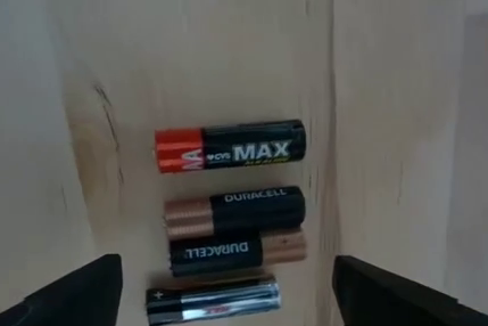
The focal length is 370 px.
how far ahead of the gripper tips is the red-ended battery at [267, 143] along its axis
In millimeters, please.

24 millimeters

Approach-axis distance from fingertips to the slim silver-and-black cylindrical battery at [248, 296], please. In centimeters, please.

2.0 centimeters

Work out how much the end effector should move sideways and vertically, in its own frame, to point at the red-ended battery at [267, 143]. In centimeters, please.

Right: 1.3 centimeters / up: 3.2 centimeters

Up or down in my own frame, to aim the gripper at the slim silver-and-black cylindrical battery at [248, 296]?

Down

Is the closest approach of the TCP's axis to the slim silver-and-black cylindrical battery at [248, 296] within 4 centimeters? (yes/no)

Yes

